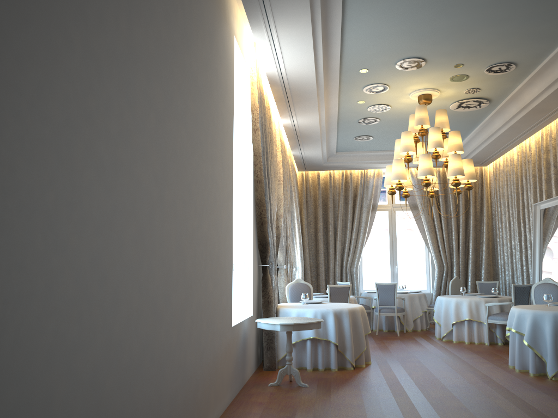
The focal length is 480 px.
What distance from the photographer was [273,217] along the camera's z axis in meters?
7.28

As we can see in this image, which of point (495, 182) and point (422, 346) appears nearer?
point (422, 346)

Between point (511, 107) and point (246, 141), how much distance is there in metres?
5.04

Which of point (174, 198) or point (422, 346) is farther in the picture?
point (422, 346)

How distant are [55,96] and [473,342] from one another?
893 centimetres

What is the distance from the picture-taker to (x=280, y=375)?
5.77 meters

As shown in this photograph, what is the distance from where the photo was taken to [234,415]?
458 cm

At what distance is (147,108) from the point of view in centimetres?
286

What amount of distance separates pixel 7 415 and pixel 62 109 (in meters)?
1.13

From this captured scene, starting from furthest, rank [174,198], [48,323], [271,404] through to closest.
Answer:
[271,404] → [174,198] → [48,323]

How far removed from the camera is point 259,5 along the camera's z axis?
4.94m

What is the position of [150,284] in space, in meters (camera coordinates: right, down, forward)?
(-0.76, 0.44, 2.84)

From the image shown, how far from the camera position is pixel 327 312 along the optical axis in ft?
22.0

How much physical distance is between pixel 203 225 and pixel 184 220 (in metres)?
0.53

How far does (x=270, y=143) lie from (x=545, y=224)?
5.43m

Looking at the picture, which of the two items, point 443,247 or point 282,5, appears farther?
point 443,247

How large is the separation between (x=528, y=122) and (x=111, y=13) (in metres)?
8.53

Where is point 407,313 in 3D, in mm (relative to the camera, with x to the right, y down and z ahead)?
(2873, 2349, 10819)

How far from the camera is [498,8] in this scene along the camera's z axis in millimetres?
5519

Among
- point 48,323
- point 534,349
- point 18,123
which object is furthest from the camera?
point 534,349

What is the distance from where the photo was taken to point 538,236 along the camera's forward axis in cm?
922

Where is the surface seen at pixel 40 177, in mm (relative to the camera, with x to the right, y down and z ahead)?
(-881, -118, 1785)

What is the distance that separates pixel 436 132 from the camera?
7.52m
